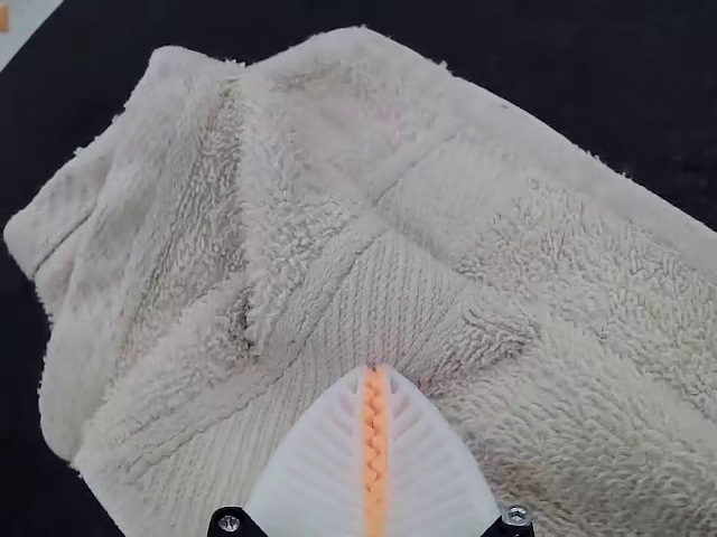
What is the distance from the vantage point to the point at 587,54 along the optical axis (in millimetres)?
160

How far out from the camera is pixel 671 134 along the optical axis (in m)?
0.137

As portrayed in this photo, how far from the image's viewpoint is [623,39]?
157mm

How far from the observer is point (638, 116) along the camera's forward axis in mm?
143

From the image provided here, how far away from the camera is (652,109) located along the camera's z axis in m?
0.142

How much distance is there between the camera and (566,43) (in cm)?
16.5
